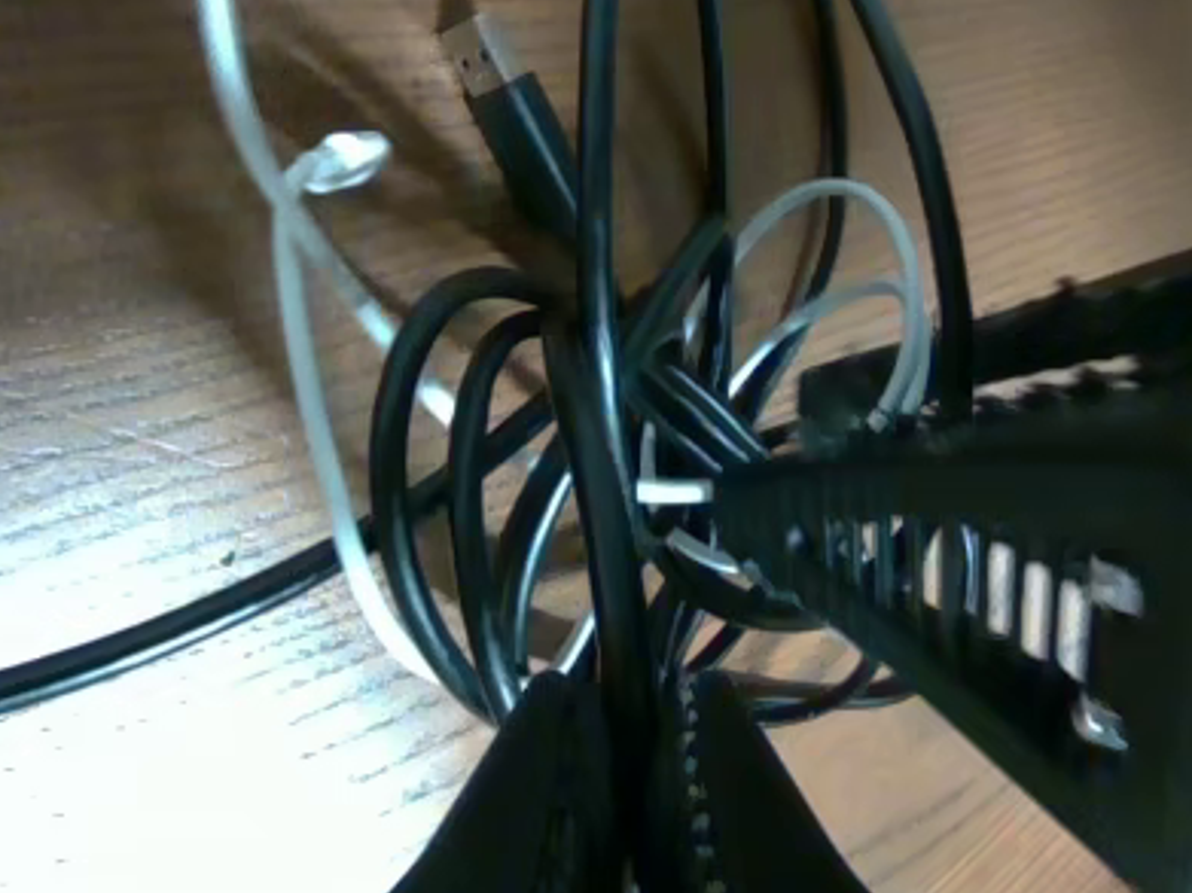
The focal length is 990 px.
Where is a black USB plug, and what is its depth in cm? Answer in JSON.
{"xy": [513, 114], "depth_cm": 17.5}
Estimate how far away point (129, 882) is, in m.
0.16
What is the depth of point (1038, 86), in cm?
28.7
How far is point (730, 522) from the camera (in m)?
0.16
